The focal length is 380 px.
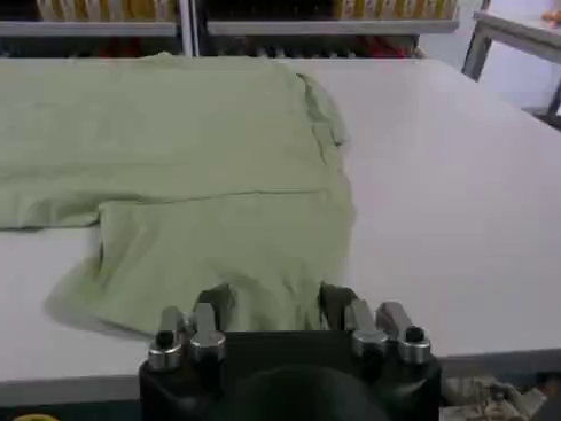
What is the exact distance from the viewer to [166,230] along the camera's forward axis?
27.7cm

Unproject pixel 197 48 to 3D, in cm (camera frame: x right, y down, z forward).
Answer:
(-27.0, -52.5, 123.6)

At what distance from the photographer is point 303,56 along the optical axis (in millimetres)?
1452

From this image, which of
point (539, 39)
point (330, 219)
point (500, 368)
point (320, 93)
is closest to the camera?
point (500, 368)

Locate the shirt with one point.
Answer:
(127, 149)

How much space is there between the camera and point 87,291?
228mm

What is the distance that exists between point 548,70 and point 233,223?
8.372 feet

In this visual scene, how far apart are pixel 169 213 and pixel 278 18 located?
3.862ft

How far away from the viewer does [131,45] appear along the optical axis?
52.82 inches

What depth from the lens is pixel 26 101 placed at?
0.453 meters

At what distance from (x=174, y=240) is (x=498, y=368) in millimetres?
218

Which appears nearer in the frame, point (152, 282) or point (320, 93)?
point (152, 282)

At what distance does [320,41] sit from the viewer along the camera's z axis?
155.2cm

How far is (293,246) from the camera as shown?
27.3 centimetres

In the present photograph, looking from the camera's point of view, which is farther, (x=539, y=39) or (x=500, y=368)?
(x=539, y=39)

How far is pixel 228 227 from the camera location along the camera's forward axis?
0.932 feet

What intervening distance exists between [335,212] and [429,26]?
4.310 feet

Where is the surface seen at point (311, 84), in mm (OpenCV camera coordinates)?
(41, -170, 518)
